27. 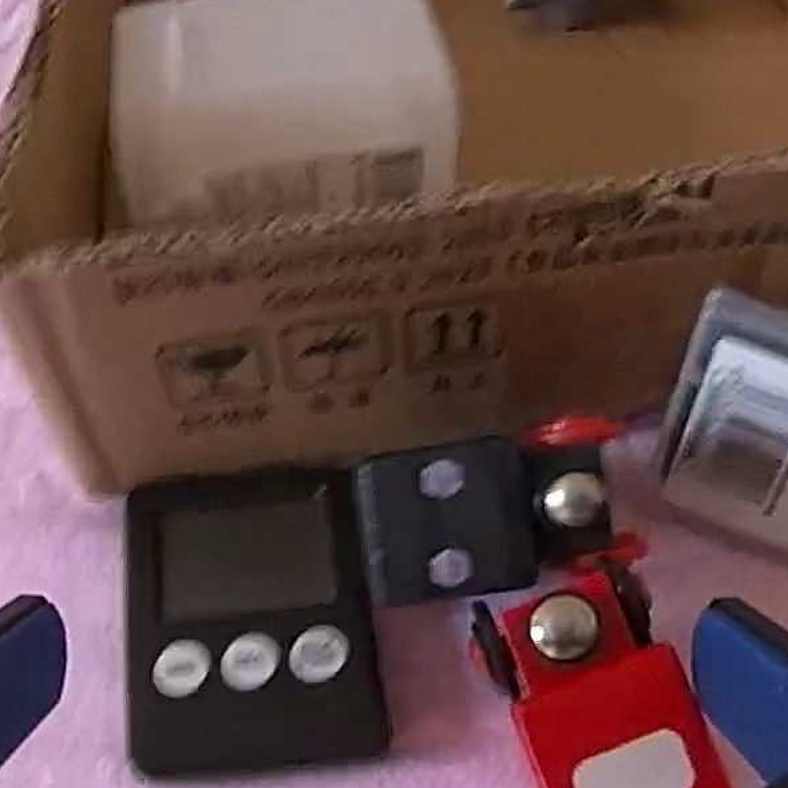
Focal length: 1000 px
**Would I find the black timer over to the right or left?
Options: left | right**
left

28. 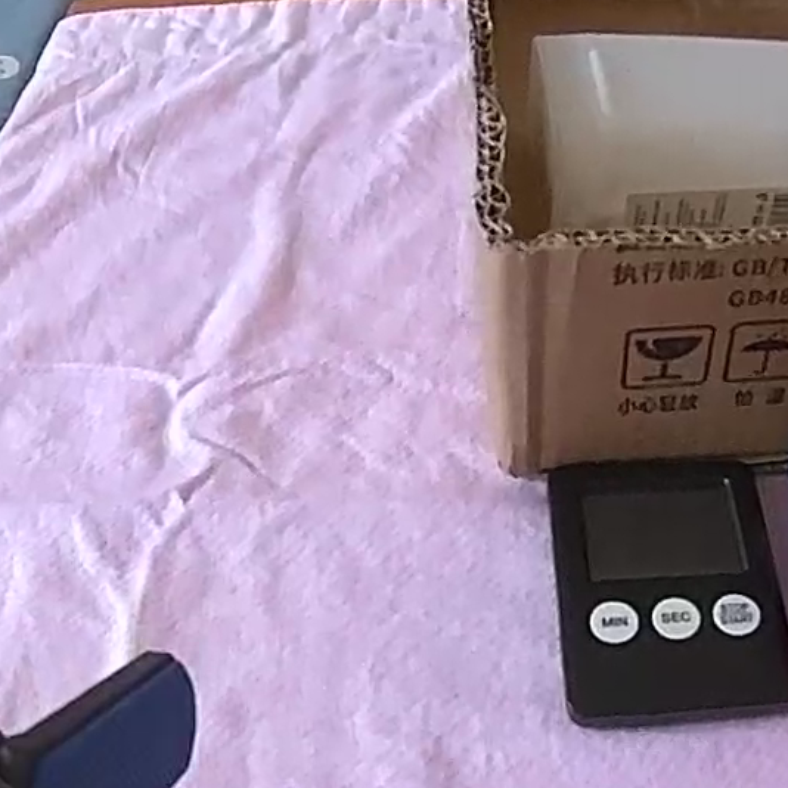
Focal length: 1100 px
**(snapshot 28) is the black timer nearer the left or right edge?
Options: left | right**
right

